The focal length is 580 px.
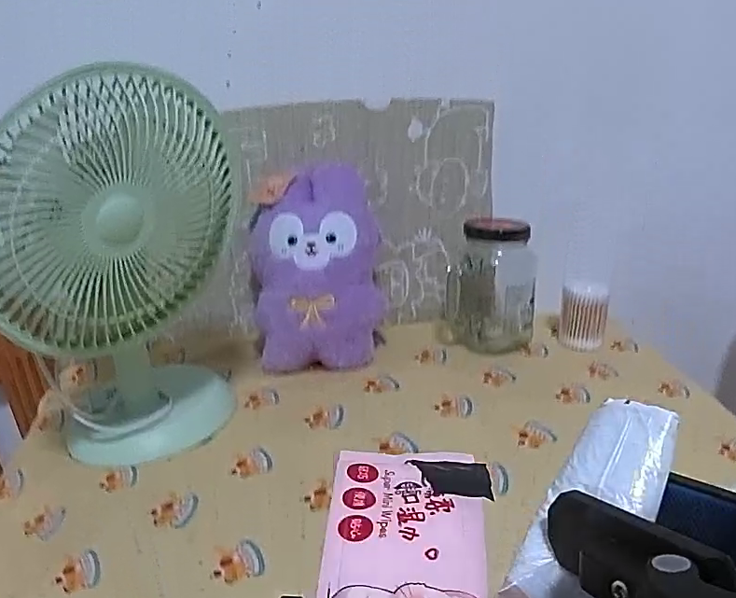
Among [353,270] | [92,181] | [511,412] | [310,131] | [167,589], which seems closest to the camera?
[167,589]

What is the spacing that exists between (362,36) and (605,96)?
31.5 centimetres

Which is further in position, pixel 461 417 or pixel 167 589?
pixel 461 417

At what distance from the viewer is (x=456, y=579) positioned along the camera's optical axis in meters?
0.118

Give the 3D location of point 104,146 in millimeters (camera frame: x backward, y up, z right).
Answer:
(-362, 116, -178)

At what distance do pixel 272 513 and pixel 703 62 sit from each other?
2.630 ft

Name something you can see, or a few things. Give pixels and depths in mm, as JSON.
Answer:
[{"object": "pink wipes", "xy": [403, 588], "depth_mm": 117}, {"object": "green fan", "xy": [104, 252], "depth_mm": 365}]

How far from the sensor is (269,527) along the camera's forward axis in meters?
0.369

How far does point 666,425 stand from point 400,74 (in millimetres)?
596

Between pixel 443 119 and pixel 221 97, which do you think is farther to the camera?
pixel 443 119

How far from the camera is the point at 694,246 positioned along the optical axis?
76.5cm

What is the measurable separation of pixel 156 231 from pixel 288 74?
315mm

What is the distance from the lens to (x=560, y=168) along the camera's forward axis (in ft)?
2.310

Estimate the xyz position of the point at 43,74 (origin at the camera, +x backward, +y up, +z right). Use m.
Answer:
(-0.561, 0.290, -0.368)

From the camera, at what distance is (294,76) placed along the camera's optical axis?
2.051ft

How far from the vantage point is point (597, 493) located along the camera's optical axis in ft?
0.405

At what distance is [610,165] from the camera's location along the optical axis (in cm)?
71.2

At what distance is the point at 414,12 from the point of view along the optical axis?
62.2cm
